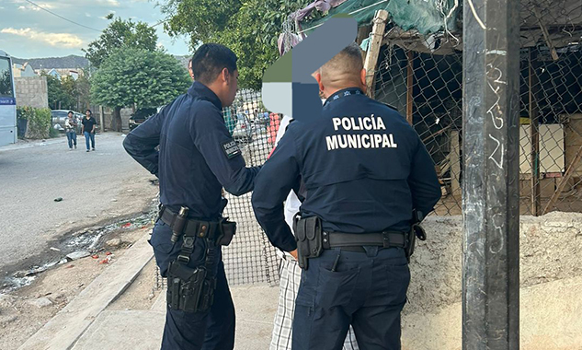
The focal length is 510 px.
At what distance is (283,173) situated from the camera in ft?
6.78

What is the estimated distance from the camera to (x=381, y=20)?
305cm

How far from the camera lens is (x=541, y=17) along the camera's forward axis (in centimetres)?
379

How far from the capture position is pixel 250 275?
5017 millimetres

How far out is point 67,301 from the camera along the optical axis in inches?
194

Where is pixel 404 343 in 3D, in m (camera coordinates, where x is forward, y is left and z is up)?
(2.97, -0.66, -0.98)

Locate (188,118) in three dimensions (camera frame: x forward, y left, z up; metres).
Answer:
(2.51, 0.51, 0.28)

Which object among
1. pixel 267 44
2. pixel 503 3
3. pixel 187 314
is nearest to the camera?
pixel 503 3

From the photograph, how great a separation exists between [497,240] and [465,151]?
29 centimetres

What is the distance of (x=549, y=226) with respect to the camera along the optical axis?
271 centimetres

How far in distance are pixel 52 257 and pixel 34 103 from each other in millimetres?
34398

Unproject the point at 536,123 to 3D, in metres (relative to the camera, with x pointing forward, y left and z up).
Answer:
(6.36, -3.05, 0.63)

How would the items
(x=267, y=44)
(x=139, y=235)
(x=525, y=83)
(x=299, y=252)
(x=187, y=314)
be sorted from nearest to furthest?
(x=299, y=252), (x=187, y=314), (x=525, y=83), (x=139, y=235), (x=267, y=44)

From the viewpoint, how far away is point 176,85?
35733 millimetres

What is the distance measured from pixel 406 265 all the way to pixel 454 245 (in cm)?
81

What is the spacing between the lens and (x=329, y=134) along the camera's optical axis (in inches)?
78.9

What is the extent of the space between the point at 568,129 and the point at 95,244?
6588 millimetres

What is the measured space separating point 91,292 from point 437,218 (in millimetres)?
3492

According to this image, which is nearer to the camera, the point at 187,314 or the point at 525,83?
the point at 187,314

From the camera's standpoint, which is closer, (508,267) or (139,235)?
(508,267)

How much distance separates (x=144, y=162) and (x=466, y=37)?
6.74 ft

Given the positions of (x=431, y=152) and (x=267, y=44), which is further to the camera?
(x=267, y=44)

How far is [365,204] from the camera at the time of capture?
2.01m
